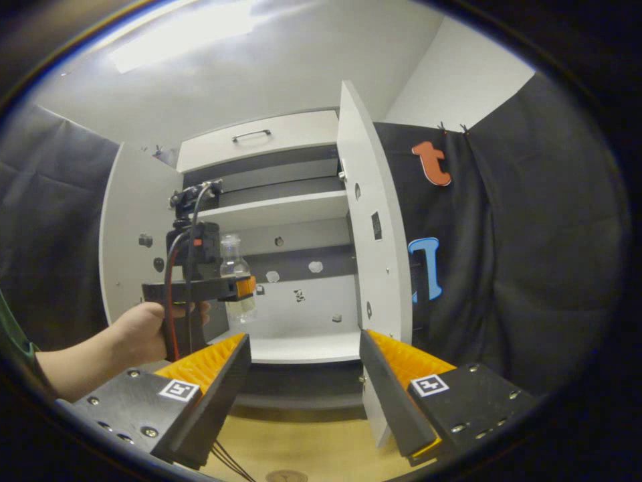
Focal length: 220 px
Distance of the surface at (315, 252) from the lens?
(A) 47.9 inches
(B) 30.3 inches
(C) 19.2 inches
(B) 30.3 inches
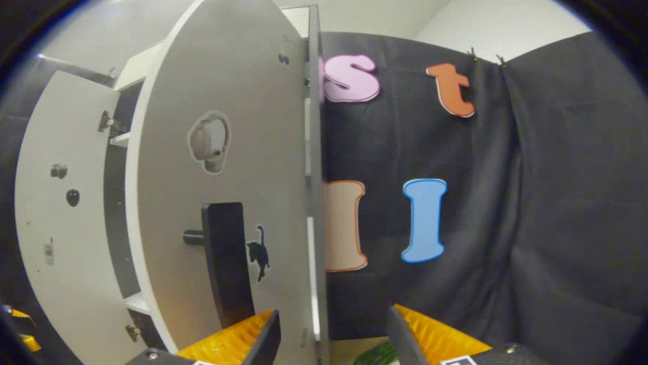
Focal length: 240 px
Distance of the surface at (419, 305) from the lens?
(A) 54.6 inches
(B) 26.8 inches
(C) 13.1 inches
(B) 26.8 inches
